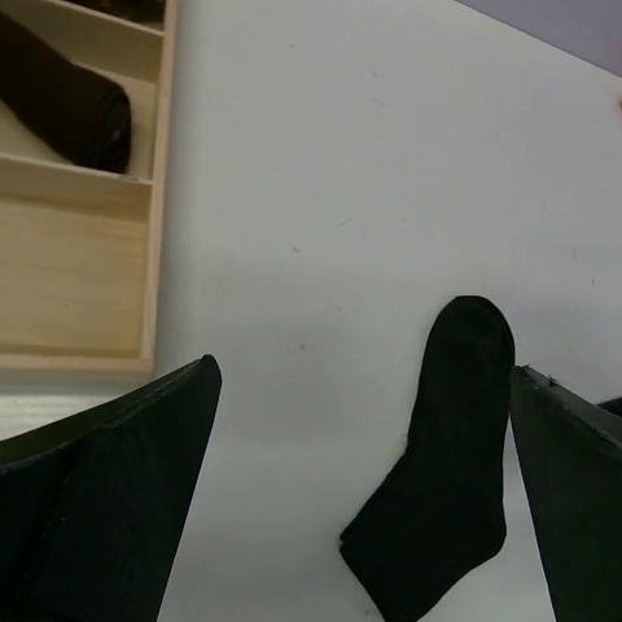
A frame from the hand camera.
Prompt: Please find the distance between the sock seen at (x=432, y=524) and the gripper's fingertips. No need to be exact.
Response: 26 cm.

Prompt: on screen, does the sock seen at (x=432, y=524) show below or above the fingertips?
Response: Below.

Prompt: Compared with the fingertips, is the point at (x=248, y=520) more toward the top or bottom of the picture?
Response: Bottom.

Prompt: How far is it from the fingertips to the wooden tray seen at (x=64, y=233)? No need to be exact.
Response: 26 cm.

